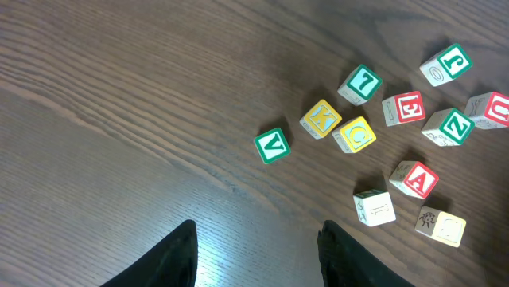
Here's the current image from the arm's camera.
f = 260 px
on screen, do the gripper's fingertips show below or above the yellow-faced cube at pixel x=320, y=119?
Below.
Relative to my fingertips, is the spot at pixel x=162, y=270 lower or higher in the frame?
Lower.
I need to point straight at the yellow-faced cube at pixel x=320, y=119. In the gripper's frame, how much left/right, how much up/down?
0.068m right, 0.025m down.
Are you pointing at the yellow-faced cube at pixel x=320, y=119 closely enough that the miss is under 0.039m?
No.
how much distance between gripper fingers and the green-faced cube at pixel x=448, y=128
Roughly 0.274m.
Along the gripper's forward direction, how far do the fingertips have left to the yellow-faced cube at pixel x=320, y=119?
Roughly 0.184m.
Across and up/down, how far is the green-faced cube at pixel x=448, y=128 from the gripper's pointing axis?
0.204m right, 0.033m down.
